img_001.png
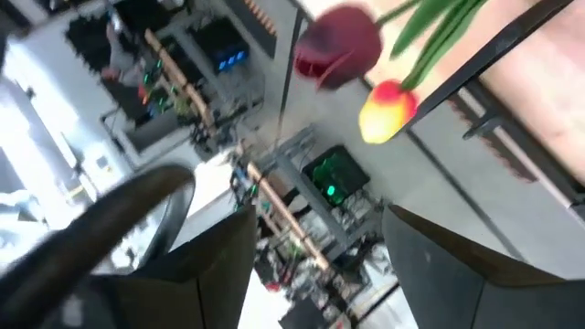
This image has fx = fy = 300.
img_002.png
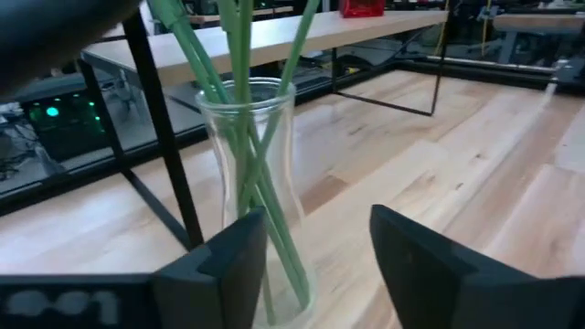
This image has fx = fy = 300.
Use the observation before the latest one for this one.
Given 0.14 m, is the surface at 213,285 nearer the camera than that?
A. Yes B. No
A.
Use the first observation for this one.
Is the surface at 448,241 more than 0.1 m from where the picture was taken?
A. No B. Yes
A.
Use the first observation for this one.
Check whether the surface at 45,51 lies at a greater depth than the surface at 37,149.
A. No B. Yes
B.
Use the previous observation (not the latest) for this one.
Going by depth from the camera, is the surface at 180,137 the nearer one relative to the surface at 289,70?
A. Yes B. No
B.
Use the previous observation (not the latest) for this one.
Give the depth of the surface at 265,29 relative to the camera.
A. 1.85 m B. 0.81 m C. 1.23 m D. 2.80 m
D.
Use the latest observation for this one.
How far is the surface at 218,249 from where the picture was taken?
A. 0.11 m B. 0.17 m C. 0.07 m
C.
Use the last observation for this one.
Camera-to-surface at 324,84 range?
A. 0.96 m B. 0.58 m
B.
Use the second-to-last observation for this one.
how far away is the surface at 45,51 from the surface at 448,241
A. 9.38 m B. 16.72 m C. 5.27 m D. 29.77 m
C.
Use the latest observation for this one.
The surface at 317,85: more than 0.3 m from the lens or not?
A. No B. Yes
B.
